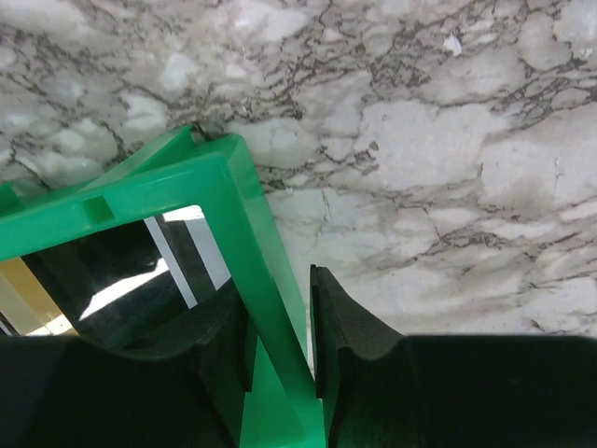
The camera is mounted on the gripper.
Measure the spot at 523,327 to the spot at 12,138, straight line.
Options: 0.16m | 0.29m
0.29m
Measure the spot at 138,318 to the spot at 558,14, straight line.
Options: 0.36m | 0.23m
0.23m
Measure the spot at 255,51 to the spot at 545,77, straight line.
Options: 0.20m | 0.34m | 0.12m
0.12m
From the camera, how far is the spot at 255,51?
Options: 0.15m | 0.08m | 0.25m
0.15m
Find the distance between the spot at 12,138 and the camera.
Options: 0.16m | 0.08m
0.16m
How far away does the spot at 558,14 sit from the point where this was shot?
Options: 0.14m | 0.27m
0.14m
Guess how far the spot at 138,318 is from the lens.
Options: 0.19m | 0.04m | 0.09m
0.19m
